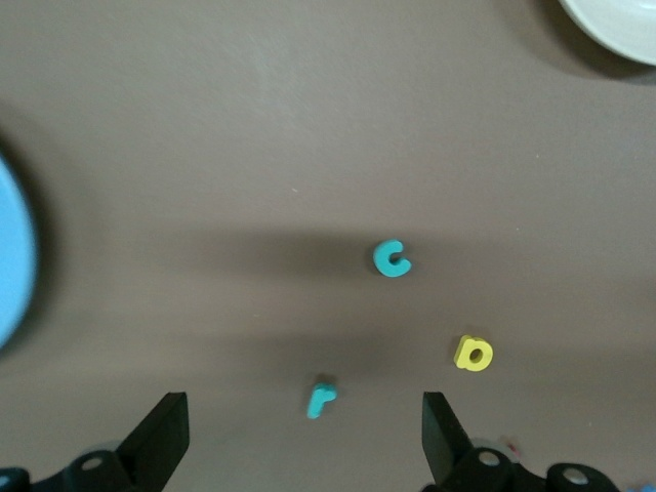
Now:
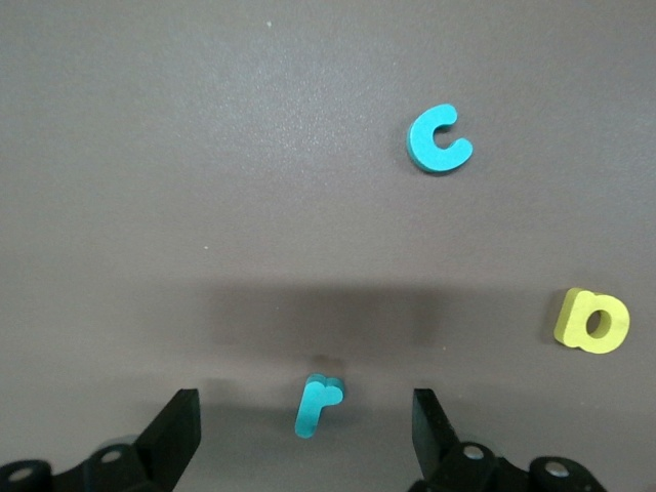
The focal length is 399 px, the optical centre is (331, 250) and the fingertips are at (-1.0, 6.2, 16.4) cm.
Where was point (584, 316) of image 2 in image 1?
[468, 352]
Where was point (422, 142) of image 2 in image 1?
[383, 261]
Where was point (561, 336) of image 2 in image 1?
[456, 362]
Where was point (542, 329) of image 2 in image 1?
[446, 357]
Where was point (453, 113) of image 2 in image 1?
[401, 246]
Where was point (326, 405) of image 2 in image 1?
[326, 401]
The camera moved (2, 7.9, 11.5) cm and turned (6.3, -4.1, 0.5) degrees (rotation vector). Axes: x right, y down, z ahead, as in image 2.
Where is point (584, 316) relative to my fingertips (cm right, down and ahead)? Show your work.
In image 1: (468, 352)
Lens distortion: small
With the camera's turn undone = (468, 352) rotated by (-6.3, 4.1, -0.5) degrees = (508, 403)
Shift in y = 403 - 316 = 87 px
Pixels from centre = 403 - 250 = 153 px
Depth = (focal length * move down - pixels from centre * move ahead) / shift = (399 * 7.9 - 153 * 11.5) / 87 = (3152.1 - 1759.5) / 87 = 1392.6 / 87 = 16.0 cm
Right of the camera: about 10.3 cm
Down from the camera: about 2.7 cm
From the fingertips = (right, down, depth) - fingertips = (10.3, 2.7, 16.0) - (-1.0, 6.2, 16.4) = (11.3, -3.5, -0.4) cm
Would the fingertips close on that exact spot? no
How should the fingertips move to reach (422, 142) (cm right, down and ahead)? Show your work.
In image 1: (383, 261)
Lens distortion: small
With the camera's turn undone = (383, 261) rotated by (-6.3, 4.1, -0.5) degrees = (413, 305)
Shift in y = 305 - 142 = 163 px
Pixels from centre = 305 - 250 = 55 px
Depth = (focal length * move down - pixels from centre * move ahead) / shift = (399 * 7.9 - 55 * 11.5) / 163 = (3152.1 - 632.5) / 163 = 2519.6 / 163 = 15.5 cm
Right of the camera = (x - centre x) * depth / focal length = (422 - 331) * 15.5 / 399 = 3.5 cm
Down from the camera = (y - centre y) * depth / focal length = (142 - 250) * 15.5 / 399 = -4.2 cm
From the fingertips = (right, down, depth) - fingertips = (3.5, -4.2, 15.5) - (-1.0, 6.2, 16.4) = (4.5, -10.4, -0.9) cm
Would the fingertips close on that exact spot? no
